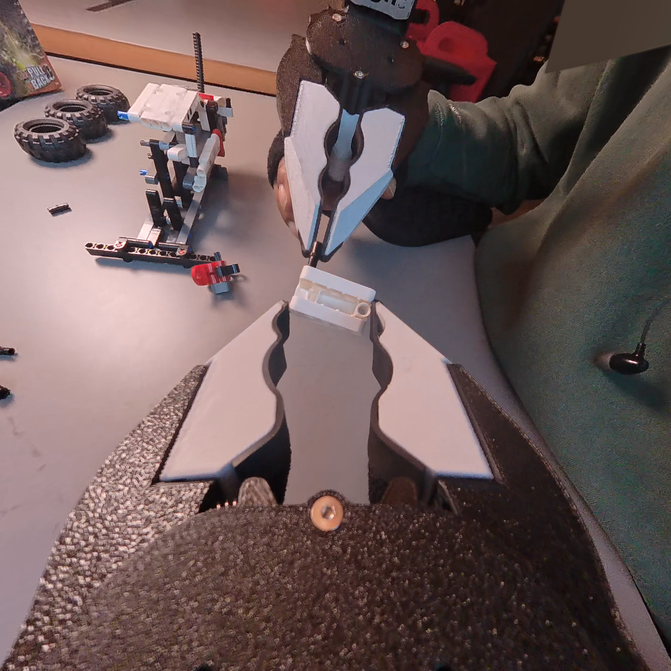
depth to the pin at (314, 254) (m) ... 0.15
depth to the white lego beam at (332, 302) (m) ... 0.15
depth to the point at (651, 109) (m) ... 0.18
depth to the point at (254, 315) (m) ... 0.23
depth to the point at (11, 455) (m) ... 0.15
